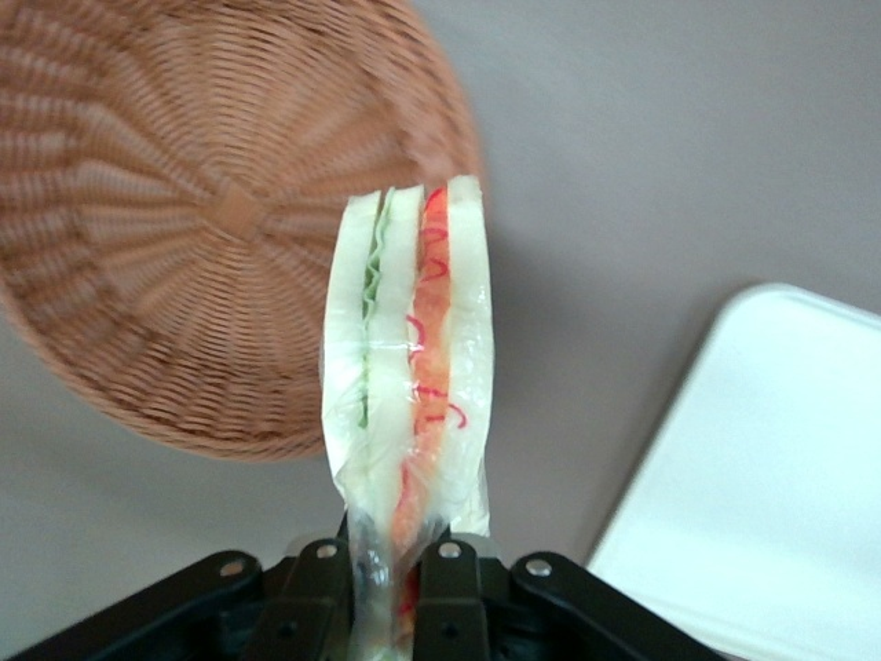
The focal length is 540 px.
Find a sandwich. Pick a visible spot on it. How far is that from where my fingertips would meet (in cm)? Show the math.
Where the fingertips would meet: pixel (404, 508), depth ≈ 16.3 cm
Sandwich: pixel (406, 371), depth ≈ 14.4 cm
Forward = object depth - fingertip depth = 14.4 - 16.3 = -1.9 cm
Right of the fingertips ≈ 0.2 cm
Down from the fingertips ≈ -4.3 cm
Straight-line distance = √(forward² + right² + down²) = √((-1.9)² + 0.2² + (-4.3)²) = 4.7 cm
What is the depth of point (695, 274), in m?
0.327
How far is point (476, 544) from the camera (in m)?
0.127
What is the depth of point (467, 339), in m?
0.148
